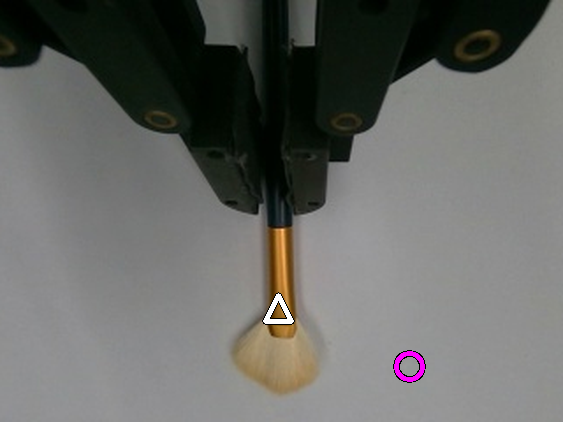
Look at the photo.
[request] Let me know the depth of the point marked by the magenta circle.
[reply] 4.9 inches
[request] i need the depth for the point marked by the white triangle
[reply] 4.3 inches
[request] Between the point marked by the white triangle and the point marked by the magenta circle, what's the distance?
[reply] 2.0 inches
